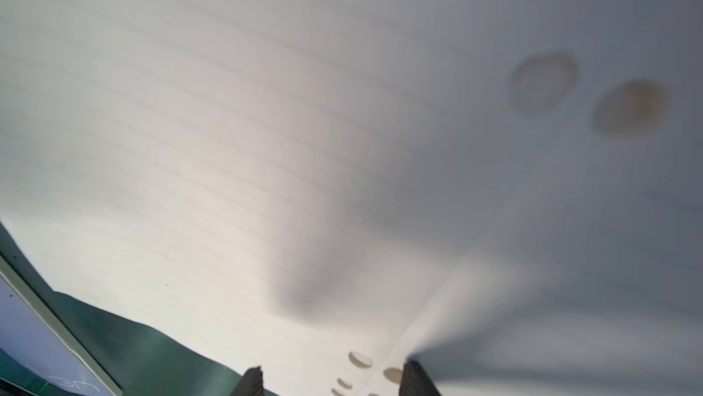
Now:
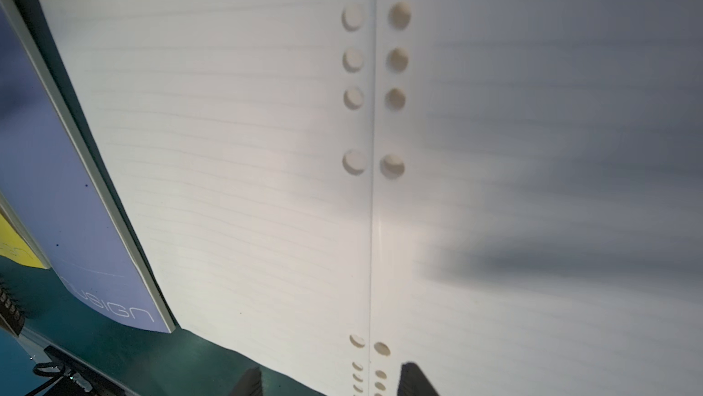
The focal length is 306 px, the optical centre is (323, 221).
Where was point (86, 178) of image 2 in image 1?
[6, 286]
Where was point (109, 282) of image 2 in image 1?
[47, 357]
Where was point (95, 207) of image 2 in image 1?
[21, 307]
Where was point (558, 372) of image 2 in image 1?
out of view
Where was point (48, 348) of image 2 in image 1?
out of view
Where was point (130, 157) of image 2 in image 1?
[50, 281]
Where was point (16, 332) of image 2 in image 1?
out of view
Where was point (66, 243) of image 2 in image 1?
out of view
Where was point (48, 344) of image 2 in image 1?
out of view
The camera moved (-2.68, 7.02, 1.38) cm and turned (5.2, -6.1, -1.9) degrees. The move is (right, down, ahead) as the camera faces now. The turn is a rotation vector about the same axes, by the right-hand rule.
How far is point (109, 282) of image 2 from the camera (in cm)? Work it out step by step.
Match in image 1: (47, 357)
Lens distortion: small, but non-square pixels can throw off triangulation
Depth ≈ 23.7 cm
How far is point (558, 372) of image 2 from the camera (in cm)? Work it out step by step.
Match in image 1: out of view, so can't triangulate
Depth ≈ 11.1 cm
